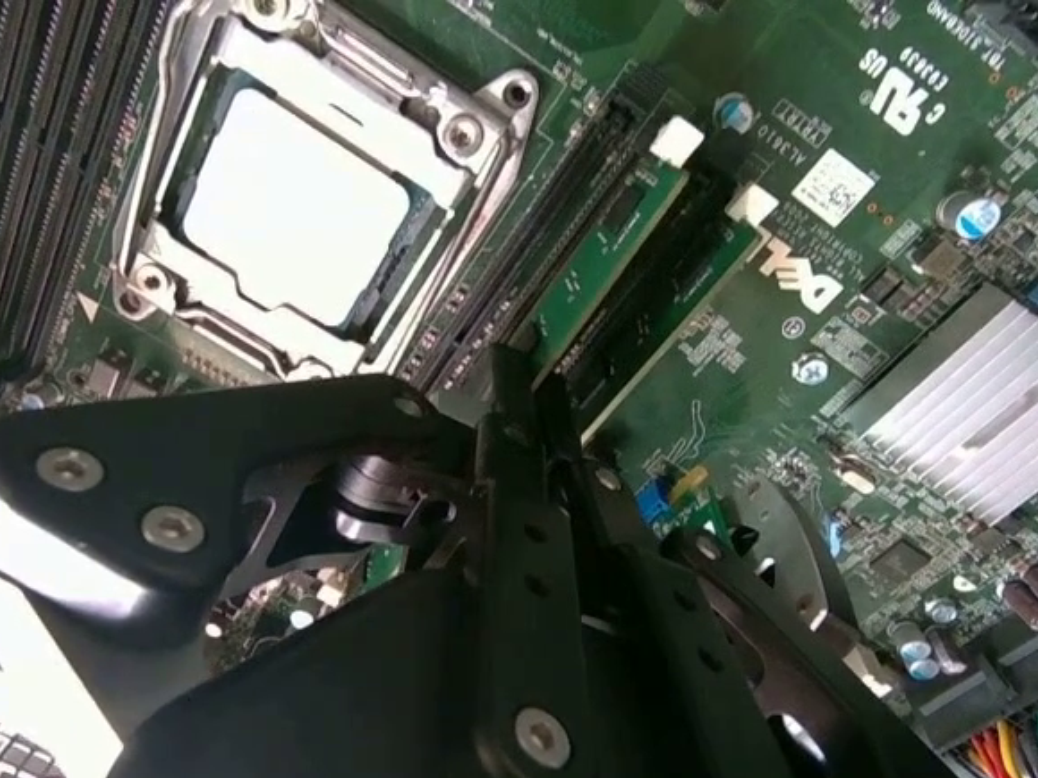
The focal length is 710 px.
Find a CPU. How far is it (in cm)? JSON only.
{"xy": [299, 204], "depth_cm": 15.8}
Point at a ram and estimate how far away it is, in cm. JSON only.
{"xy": [621, 260], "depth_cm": 14.3}
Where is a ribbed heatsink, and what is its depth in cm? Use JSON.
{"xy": [970, 401], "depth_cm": 15.8}
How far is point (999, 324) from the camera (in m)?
0.150
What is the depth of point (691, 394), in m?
0.177
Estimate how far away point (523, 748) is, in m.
0.063
